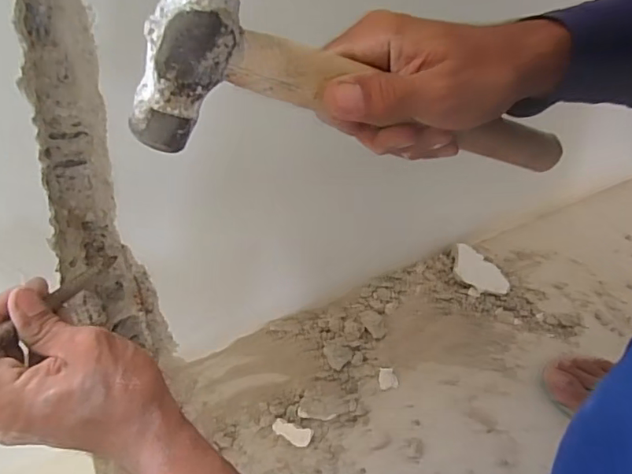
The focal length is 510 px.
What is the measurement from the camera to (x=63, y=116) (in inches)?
16.02

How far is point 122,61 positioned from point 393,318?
44.2 centimetres

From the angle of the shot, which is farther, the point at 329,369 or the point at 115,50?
the point at 329,369

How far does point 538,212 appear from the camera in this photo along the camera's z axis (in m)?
0.825

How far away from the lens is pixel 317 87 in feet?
0.875

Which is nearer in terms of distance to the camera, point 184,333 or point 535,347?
point 184,333

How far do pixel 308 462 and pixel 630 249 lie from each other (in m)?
0.587

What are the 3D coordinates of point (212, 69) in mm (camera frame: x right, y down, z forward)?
(-48, -78, 239)

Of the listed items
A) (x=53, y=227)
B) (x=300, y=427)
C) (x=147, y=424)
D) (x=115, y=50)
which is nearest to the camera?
(x=147, y=424)

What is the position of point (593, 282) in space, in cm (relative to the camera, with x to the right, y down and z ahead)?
(39.8, 6.5, 73.2)

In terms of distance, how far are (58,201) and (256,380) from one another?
0.968 ft

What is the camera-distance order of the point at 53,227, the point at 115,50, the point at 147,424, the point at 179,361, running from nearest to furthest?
1. the point at 147,424
2. the point at 115,50
3. the point at 53,227
4. the point at 179,361

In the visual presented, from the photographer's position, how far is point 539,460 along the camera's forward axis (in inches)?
21.08

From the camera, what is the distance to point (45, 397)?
0.284 meters

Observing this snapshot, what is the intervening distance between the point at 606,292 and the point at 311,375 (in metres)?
0.440

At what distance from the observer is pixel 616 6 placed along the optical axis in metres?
0.326

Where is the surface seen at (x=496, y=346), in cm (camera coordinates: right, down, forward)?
(22.7, 13.7, 64.4)

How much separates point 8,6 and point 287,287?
0.417m

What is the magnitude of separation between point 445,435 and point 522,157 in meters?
0.321

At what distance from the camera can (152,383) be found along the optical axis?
31.5 cm

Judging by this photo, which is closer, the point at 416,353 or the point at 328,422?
the point at 328,422

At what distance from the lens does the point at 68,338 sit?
31.0 centimetres

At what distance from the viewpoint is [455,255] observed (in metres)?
0.738
